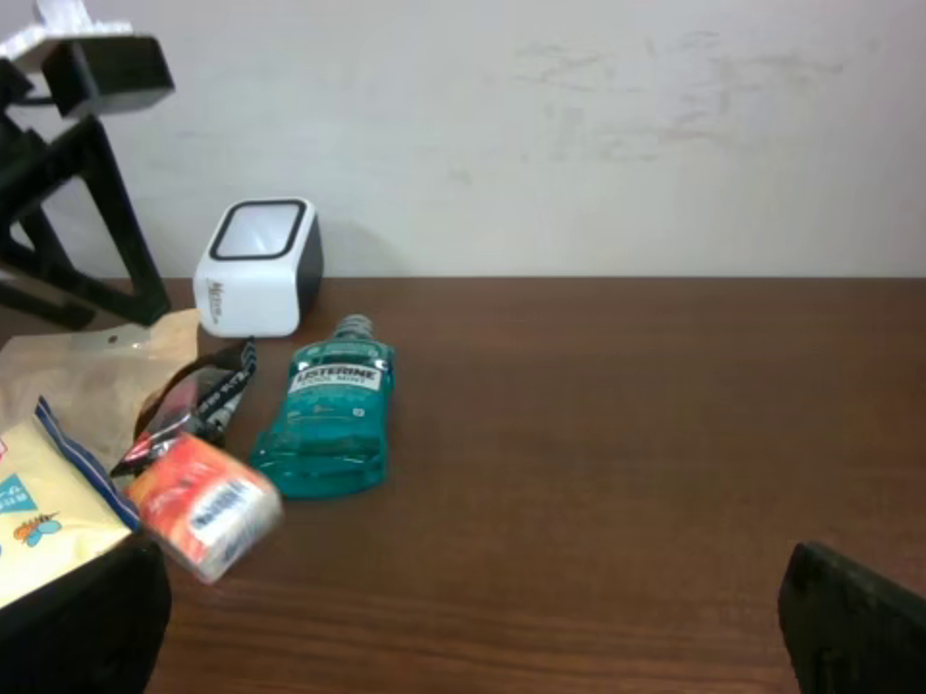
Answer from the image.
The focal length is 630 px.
Operator: camera frame: the location of the teal Listerine bottle @ [321, 452] relative to the small orange packet @ [205, 500], as left/right, up/down, forward/back distances?
A: 5.3 centimeters to the left, 2.0 centimeters up and 3.1 centimeters forward
B: 5.3 centimeters to the right, 2.0 centimeters up and 3.1 centimeters forward
Robot: B
Operator: in the image, relative to the small orange packet, is the yellow snack bag @ [16, 511] left or right?
A: left
B: right
Robot: A
